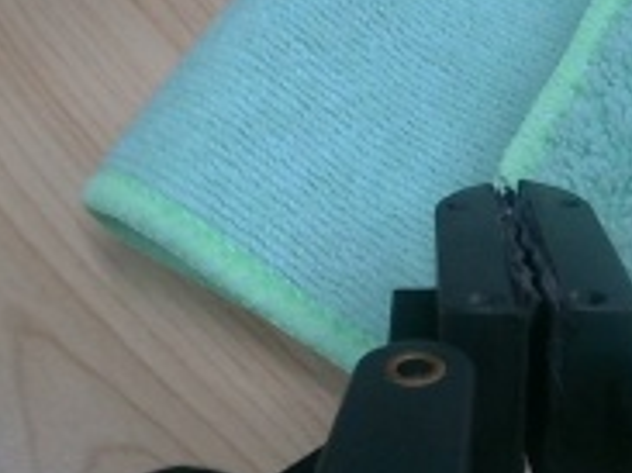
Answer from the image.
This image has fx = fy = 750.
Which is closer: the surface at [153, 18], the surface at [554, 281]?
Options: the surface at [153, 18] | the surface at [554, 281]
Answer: the surface at [554, 281]
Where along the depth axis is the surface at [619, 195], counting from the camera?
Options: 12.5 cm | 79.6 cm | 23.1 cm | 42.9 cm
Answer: 12.5 cm
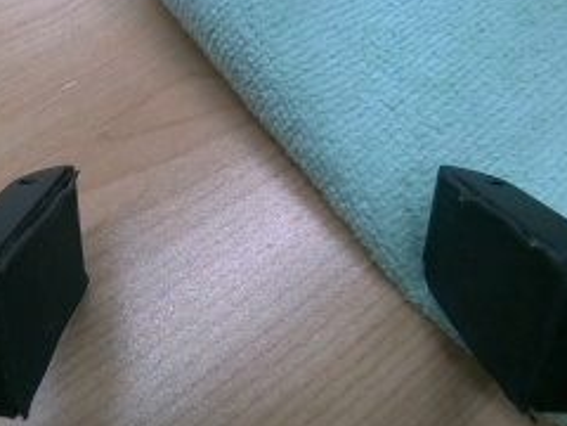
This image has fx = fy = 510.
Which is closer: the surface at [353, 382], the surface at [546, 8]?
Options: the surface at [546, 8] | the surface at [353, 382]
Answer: the surface at [353, 382]
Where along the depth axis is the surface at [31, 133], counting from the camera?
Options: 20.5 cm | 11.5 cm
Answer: 11.5 cm
